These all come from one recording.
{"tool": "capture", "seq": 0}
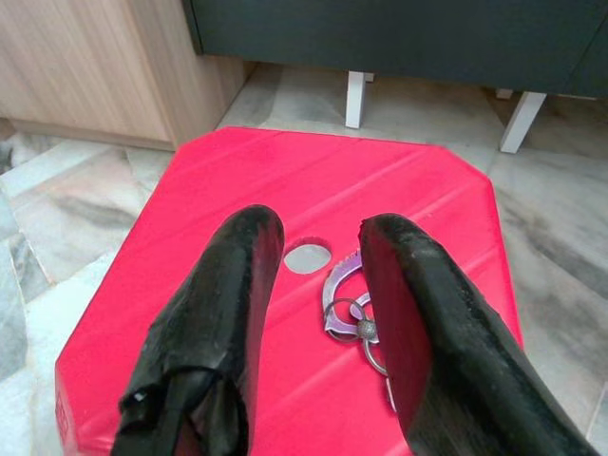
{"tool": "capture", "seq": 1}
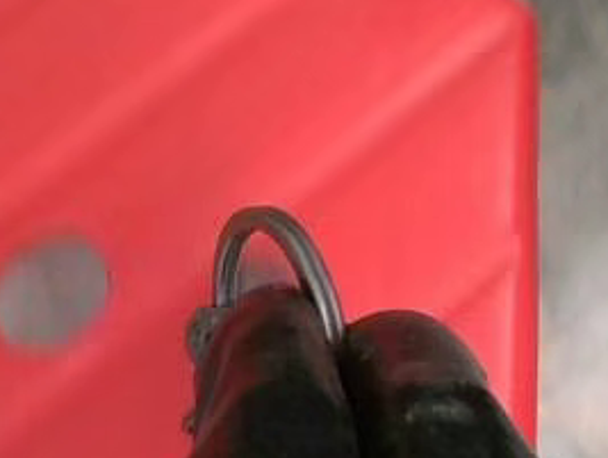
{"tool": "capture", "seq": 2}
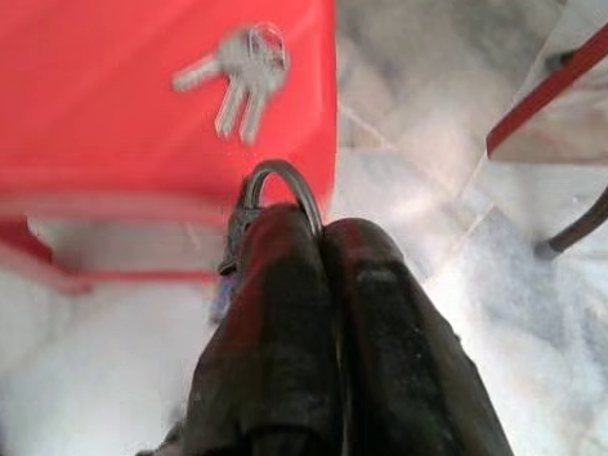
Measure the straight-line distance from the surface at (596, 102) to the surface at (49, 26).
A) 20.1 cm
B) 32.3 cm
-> B
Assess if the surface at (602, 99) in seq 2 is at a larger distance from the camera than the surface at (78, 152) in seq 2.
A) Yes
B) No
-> A
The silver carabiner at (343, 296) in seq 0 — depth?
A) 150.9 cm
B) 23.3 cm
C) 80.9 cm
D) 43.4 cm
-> B
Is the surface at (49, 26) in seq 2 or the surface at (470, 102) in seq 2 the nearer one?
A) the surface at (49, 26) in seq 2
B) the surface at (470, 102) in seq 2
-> A
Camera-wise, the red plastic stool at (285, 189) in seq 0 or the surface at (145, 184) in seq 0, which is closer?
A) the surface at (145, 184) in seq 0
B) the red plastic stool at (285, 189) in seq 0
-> B
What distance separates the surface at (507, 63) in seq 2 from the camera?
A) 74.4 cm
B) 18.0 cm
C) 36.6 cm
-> A
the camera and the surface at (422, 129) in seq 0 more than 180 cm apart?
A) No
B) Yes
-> A
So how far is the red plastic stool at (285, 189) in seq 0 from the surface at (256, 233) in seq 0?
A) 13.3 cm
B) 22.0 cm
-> B
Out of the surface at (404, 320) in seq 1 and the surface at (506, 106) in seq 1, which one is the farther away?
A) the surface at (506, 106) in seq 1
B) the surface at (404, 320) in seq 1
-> A
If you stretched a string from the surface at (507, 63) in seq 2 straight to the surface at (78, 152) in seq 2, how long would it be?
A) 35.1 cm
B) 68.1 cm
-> B
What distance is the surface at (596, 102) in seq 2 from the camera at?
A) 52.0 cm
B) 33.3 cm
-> B
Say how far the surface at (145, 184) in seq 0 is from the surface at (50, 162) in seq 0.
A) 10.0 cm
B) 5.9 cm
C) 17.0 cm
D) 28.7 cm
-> D
